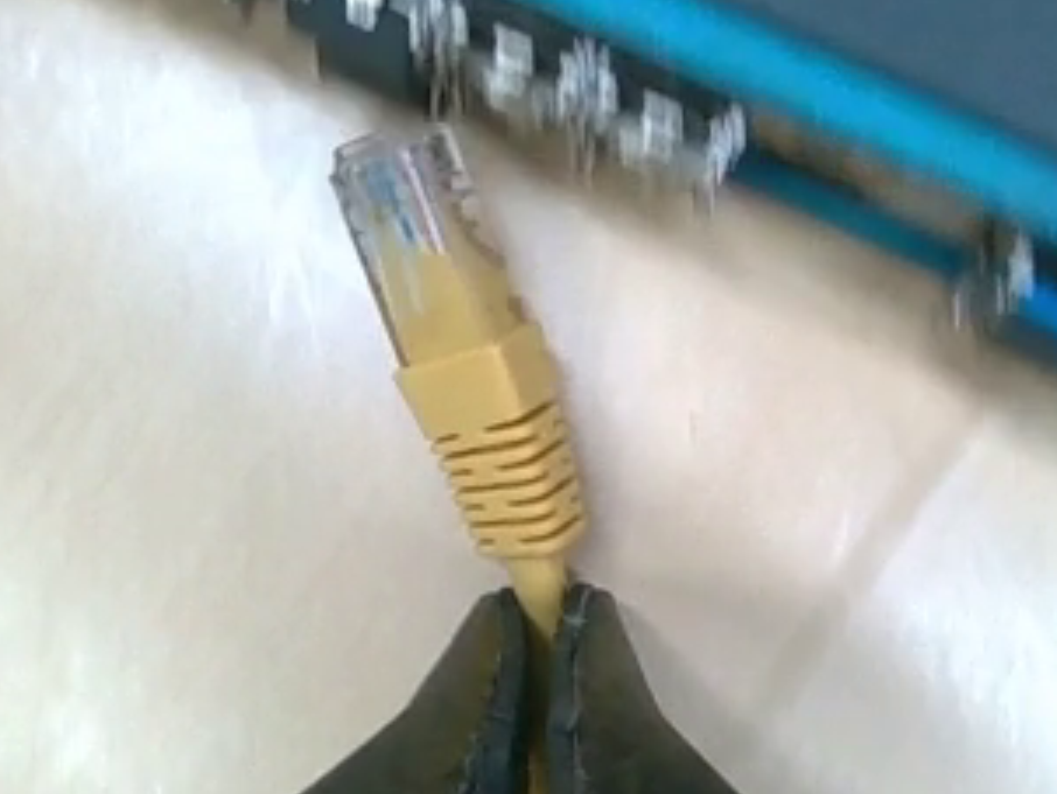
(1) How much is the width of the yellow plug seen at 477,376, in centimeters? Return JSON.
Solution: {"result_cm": 1.4}
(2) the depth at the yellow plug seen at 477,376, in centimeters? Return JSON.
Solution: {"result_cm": 13.1}
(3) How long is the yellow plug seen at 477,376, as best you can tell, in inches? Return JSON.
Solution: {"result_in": 1.8}
